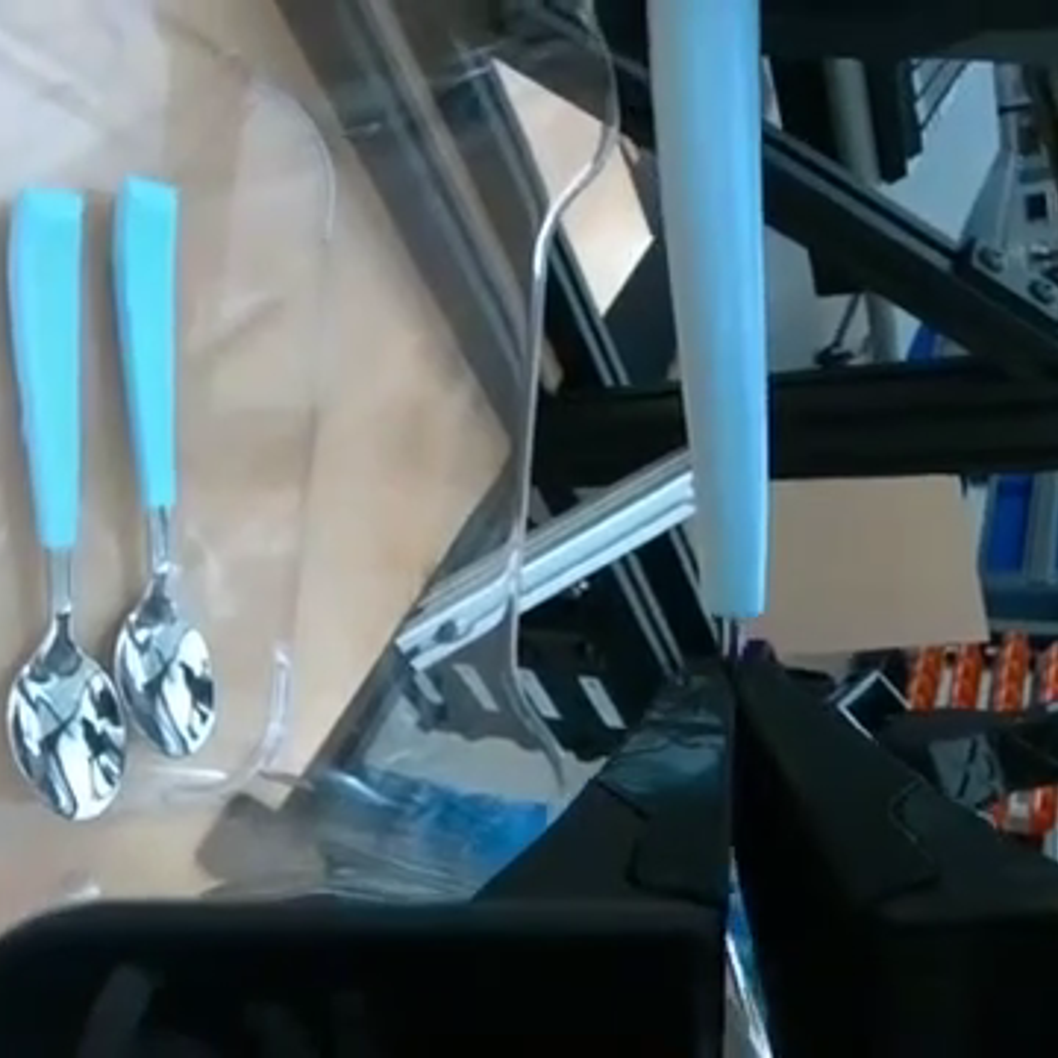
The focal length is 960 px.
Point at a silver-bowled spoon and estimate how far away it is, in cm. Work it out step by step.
Pixel: (163, 659)
Opposite edges: (128, 180), (170, 755)
Apparent size = √((170 - 128)² + (755 - 180)²) = 577 px
True size ≈ 16.2 cm
Depth = focal length · true size / apparent size = 960 · 16.2 / 577 = 27.0 cm
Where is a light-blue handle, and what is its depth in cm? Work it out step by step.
Pixel: (45, 216)
Opposite edges: (40, 539), (47, 189)
Apparent size = √((47 - 40)² + (539 - 189)²) = 350 px
True size ≈ 8.8 cm
Depth = focal length · true size / apparent size = 960 · 8.8 / 350 = 24.1 cm
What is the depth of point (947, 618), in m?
2.278
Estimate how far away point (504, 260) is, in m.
0.376
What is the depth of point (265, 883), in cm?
31.0
